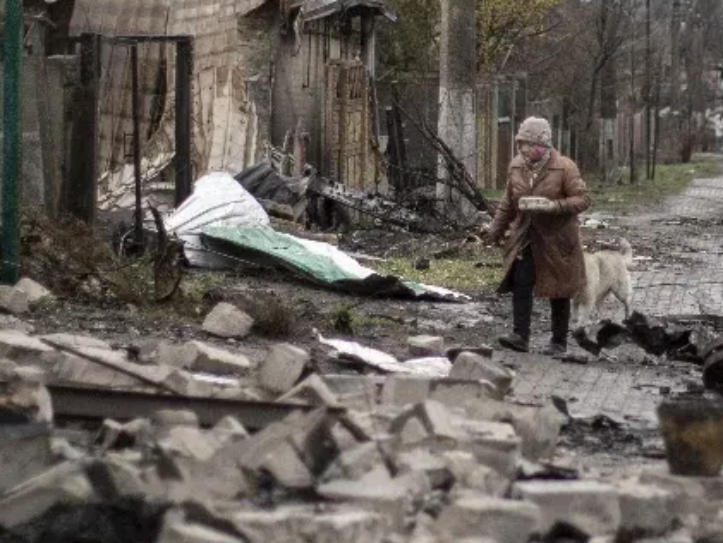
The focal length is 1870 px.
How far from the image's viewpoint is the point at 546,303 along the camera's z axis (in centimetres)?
1553

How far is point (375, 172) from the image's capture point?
26.9 meters

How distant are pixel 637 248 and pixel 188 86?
8.44m

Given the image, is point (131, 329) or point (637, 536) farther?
point (131, 329)

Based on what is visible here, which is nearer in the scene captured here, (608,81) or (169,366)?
(169,366)

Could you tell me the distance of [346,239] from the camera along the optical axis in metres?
20.3

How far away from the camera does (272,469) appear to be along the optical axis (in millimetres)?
6883

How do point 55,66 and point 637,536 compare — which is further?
point 55,66

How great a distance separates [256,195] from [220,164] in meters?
2.89

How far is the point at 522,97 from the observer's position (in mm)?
37893

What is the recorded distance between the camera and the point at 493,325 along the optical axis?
46.0 feet

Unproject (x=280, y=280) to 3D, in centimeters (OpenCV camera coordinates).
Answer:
(-66, 8, 1576)

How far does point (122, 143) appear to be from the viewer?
22.6m

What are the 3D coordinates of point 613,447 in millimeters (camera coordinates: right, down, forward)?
(1193, 837, 8829)

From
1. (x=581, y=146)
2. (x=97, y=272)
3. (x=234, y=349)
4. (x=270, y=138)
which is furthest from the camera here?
(x=581, y=146)

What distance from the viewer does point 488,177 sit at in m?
32.8

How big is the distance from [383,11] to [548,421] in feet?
61.9

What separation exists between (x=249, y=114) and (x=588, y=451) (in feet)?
50.0

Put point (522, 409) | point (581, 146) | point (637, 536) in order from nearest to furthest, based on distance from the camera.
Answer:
point (637, 536)
point (522, 409)
point (581, 146)

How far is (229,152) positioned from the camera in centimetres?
2334

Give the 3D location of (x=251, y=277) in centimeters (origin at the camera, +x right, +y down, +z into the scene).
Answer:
(-90, 5, 1583)

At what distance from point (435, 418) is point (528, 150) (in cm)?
555

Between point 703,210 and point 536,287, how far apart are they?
19.5 meters
